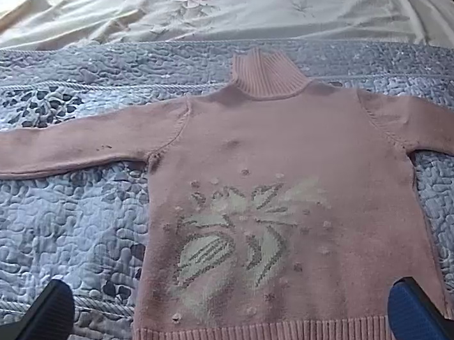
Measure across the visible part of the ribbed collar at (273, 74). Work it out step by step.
True size ≈ 17.1 cm
Edges: (232, 70), (310, 79)
Size in pixels = √((310 - 232)² + (79 - 70)²) = 79 px
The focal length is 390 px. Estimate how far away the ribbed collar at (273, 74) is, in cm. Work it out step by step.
Distance from the camera = focal length · true size / size in pixels = 390 · 17.1 / 79 = 84.4 cm
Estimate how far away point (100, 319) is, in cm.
45.9
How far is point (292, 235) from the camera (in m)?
0.555
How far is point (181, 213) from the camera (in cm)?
57.8
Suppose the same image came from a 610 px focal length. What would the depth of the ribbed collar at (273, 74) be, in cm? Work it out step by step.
Distance from the camera = focal length · true size / size in pixels = 610 · 17.1 / 79 = 132.0 cm
